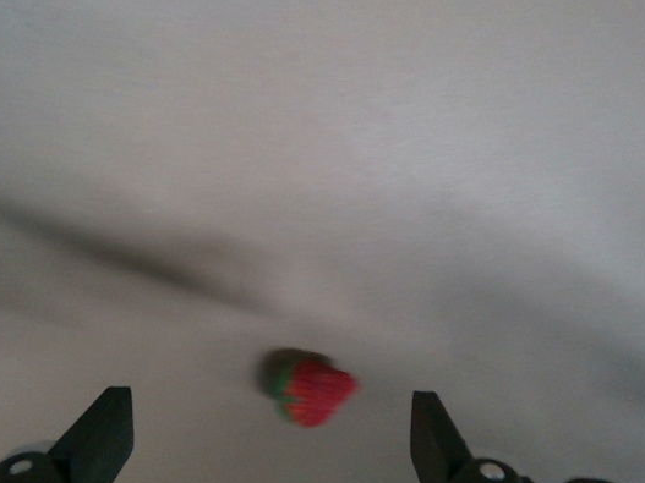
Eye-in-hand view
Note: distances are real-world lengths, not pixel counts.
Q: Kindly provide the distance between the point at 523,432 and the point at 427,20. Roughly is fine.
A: That's roughly 0.24 m.
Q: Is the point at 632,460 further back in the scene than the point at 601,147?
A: Yes.
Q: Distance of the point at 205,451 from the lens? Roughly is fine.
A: Depth: 0.24 m.
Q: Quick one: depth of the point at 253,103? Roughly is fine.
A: I'd estimate 0.20 m.
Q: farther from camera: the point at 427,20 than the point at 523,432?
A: No.
